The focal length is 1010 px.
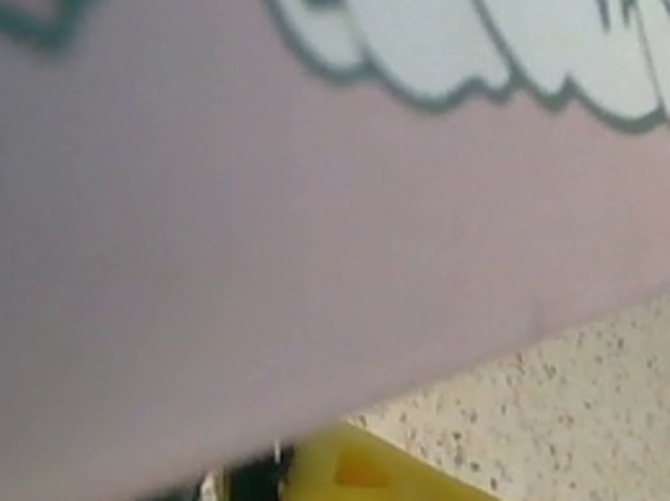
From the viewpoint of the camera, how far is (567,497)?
0.232 m

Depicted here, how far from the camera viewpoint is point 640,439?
0.274 metres

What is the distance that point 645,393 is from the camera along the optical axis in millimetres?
283

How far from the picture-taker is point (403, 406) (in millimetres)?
181

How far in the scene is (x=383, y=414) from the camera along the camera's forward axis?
17.5cm
